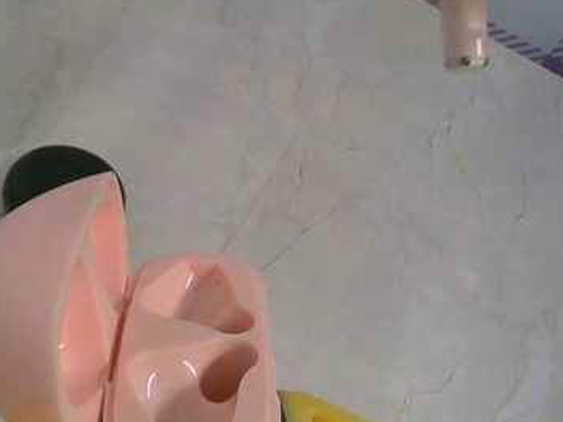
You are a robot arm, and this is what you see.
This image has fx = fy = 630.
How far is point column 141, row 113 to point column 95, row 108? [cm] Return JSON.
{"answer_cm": 2.4}

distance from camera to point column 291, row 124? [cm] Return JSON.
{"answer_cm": 36.7}

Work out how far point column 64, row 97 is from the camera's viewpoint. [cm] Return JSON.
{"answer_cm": 30.2}

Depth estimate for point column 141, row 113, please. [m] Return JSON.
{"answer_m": 0.318}

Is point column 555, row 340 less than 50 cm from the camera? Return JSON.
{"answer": true}

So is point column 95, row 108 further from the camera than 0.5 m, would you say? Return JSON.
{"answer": false}

